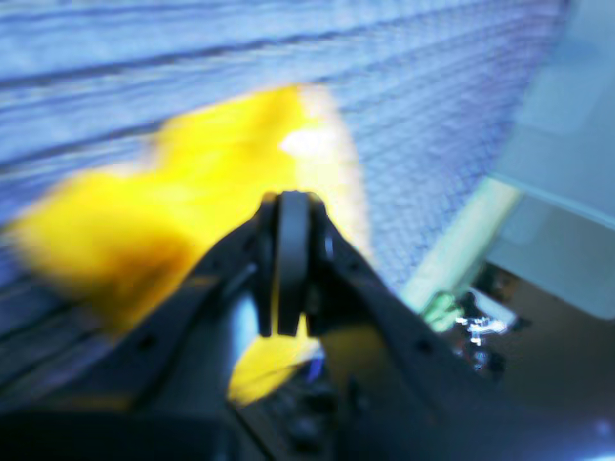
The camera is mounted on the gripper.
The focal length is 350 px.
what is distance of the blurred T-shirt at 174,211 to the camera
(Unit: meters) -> 0.195 m.
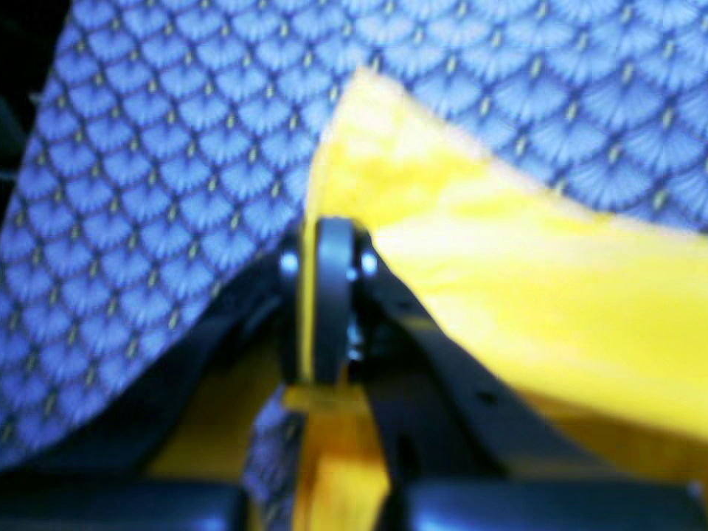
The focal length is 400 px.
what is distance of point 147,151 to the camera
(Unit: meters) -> 0.229 m.
